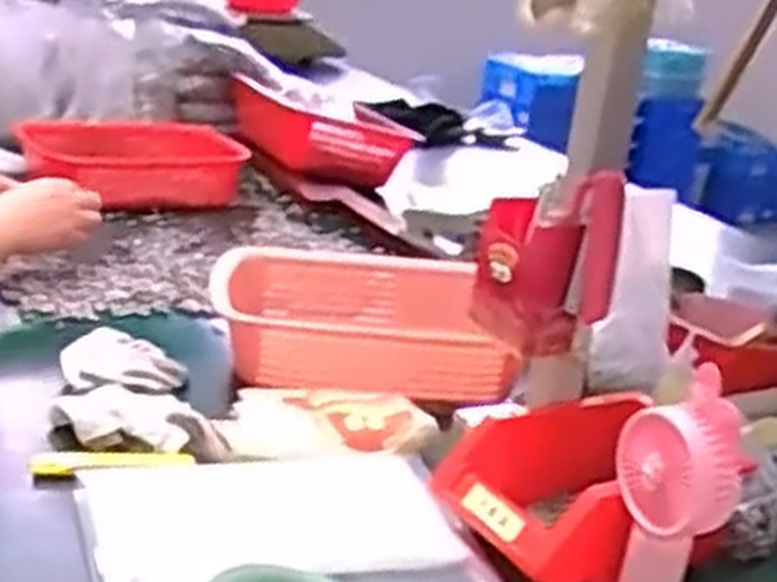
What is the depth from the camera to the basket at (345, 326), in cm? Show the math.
Edge pixels: (218, 316), (500, 342)
Real size parallel to the image plane ~ 27.0 cm
Size in pixels = sqrt((500 - 218)**2 + (342 - 316)**2) = 283 px
Focal length ~ 1150 px
Distance = focal length * real size / size in pixels = 1150 * 27.0 / 283 = 109.7 cm
